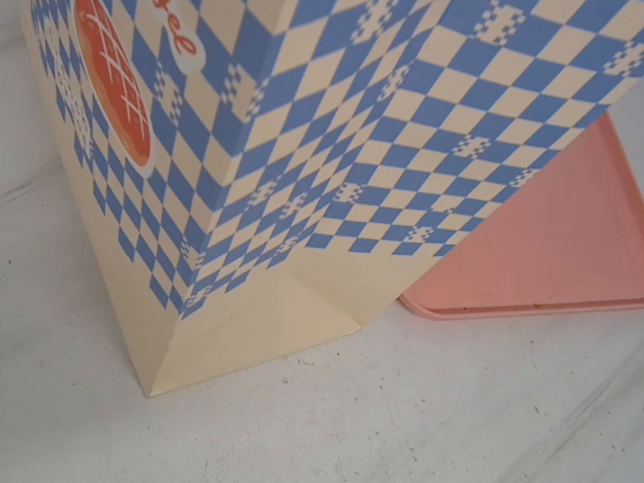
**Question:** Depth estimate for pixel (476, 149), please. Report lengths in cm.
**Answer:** The depth is 20.6 cm.

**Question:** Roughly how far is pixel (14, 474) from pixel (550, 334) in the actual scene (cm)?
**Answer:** ~37.9 cm

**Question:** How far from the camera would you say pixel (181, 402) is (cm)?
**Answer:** Close to 30.5 cm.

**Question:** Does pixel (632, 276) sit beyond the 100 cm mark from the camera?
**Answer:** No

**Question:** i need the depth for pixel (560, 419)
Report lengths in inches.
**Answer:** I'd say 16.2 in.

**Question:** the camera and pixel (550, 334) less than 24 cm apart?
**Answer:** No

